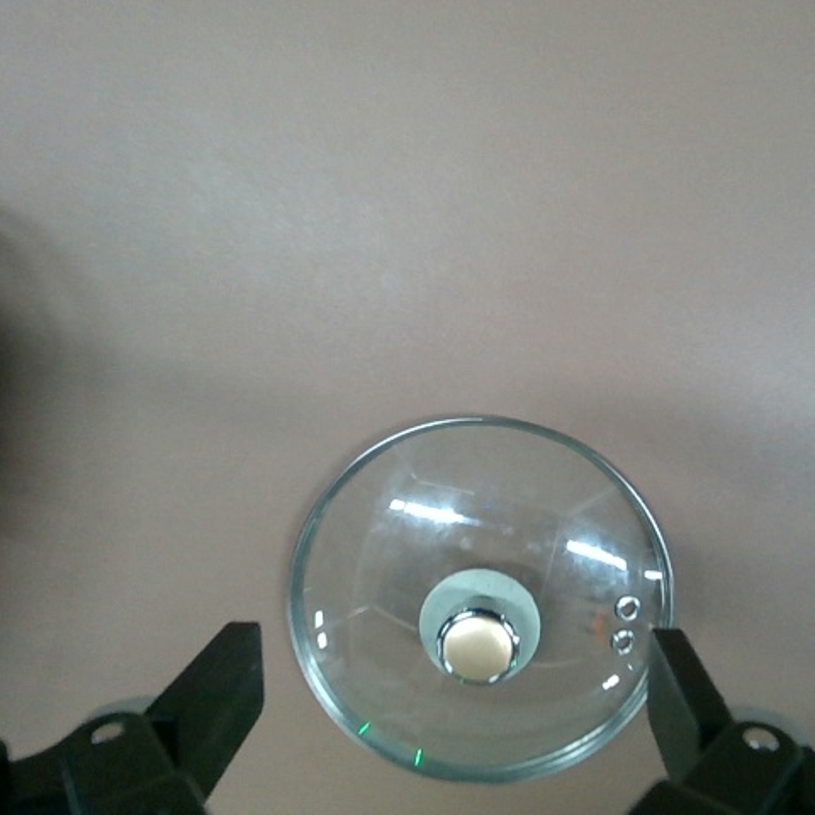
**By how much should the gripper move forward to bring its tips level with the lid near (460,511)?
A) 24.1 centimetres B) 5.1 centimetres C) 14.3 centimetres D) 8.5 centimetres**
A

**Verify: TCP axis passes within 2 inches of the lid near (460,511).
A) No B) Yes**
B

